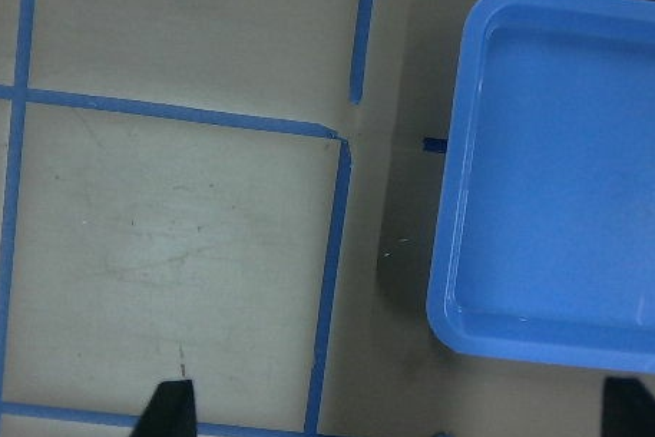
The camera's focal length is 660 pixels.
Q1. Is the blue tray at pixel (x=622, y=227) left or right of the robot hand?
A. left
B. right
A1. B

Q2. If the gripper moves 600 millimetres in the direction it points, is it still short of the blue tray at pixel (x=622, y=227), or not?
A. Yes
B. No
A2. B

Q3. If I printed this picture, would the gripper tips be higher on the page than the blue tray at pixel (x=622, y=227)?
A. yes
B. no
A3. B

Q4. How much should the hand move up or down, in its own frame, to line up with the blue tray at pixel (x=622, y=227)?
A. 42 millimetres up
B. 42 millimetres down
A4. B

